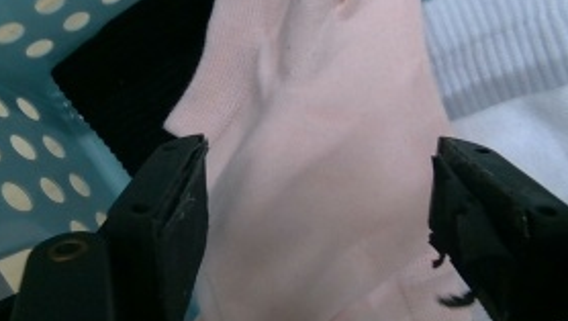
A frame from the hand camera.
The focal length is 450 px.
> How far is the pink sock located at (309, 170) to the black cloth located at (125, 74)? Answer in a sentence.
Measured in 3D, the distance from the pink sock located at (309, 170) to the black cloth located at (125, 74) is 7.6 centimetres.
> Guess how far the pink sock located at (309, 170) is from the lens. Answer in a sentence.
From the lens, the pink sock located at (309, 170) is about 12.4 centimetres away.
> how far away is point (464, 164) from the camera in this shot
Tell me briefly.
Point (464, 164) appears at a camera distance of 8.8 centimetres.
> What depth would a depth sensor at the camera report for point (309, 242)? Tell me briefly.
The scene depth at point (309, 242) is 12.3 centimetres.
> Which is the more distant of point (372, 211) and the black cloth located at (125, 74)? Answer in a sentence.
For point (372, 211) versus the black cloth located at (125, 74), the deeper object is the black cloth located at (125, 74).
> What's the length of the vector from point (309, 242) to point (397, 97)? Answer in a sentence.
The direct distance between point (309, 242) and point (397, 97) works out to 4.6 centimetres.
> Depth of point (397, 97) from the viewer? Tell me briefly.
The camera's distance to point (397, 97) comes out to 12.1 centimetres.
